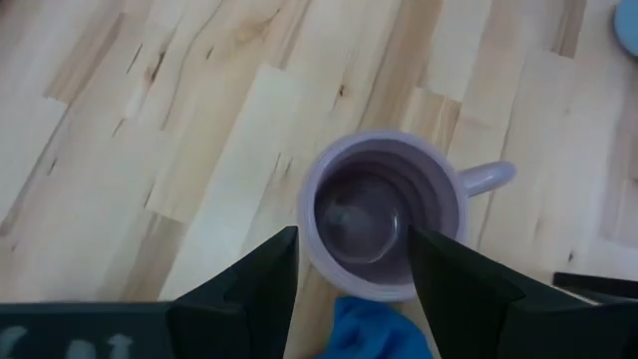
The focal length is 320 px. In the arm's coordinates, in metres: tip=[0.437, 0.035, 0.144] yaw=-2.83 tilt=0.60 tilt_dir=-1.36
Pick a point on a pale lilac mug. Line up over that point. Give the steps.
Pale lilac mug: at (346, 209)
Spot straight below the gripper: (322, 253)
Offset right in the picture ≈ 0.016 m
Offset up in the picture ≈ 0.031 m
Picture right, in the arm's axes = (cos(yaw), sin(yaw)) = (cos(-2.83), sin(-2.83)) = (-0.952, -0.307)
Picture up, in the arm's axes = (-sin(yaw), cos(yaw)) = (0.307, -0.952)
Move = offset right × picture right + offset up × picture up = 0.016 × (-0.952, -0.307) + 0.031 × (0.307, -0.952) = (-0.006, -0.034) m
New position = tip + move = (0.437, 0.035) + (-0.006, -0.034) = (0.431, 0.001) m
Distance to move = √((-0.006)² + (-0.034)²) = 0.035 m
Lined up already (within 0.02 m)? 0.035 ≥ 0.02, so no
